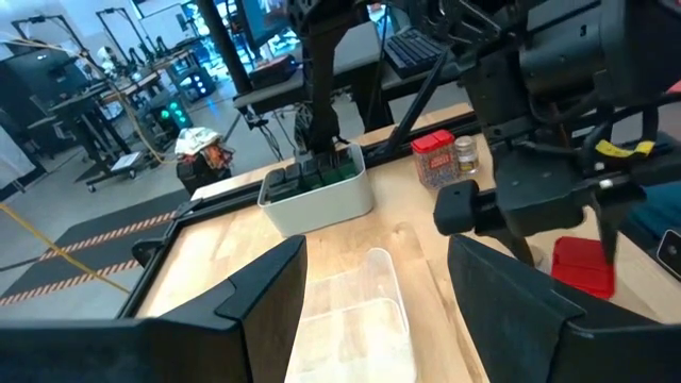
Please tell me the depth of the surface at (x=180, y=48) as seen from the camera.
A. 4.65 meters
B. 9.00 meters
A
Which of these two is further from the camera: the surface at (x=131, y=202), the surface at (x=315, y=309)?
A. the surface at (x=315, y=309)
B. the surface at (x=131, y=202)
B
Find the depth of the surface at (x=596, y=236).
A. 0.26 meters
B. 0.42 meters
B
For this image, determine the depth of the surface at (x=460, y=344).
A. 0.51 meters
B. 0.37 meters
B
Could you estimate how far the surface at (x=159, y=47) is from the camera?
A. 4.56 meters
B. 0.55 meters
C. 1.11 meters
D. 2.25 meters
A
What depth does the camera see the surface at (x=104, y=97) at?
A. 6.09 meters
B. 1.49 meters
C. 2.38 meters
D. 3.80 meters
D
